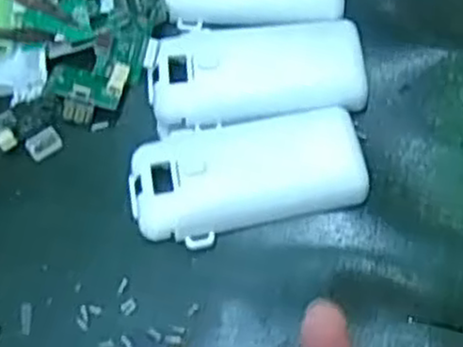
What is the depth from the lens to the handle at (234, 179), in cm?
31.1
